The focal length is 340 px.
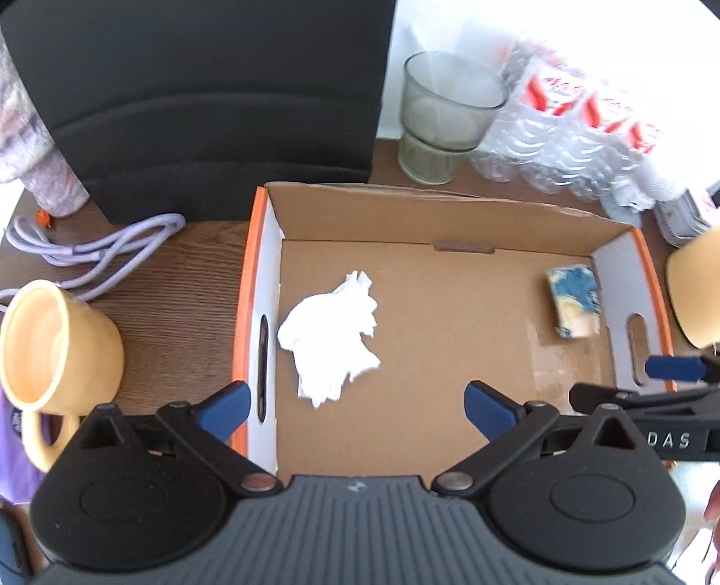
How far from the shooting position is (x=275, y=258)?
0.793ft

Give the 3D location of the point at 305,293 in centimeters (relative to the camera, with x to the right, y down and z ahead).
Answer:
(-4.0, -0.6, 25.7)

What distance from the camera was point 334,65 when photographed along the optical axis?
14.6 centimetres

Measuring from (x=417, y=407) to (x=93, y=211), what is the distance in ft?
1.23

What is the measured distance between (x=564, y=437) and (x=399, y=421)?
165 mm

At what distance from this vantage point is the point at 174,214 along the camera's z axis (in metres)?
0.23

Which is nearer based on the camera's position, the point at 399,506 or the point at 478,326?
the point at 399,506

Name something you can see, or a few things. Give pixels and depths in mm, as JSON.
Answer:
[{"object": "box", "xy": [252, 288], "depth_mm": 184}]

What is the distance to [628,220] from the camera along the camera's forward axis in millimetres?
323

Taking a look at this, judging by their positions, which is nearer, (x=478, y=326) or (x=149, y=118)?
(x=149, y=118)

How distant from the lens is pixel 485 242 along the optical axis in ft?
0.91

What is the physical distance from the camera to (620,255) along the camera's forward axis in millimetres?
256

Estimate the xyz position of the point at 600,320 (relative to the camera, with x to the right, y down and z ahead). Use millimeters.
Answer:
(242, 19, 274)

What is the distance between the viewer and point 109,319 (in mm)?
229

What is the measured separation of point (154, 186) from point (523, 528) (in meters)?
0.31

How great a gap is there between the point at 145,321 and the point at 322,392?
0.526ft

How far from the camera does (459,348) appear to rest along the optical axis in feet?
0.83

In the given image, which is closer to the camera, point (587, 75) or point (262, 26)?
point (262, 26)
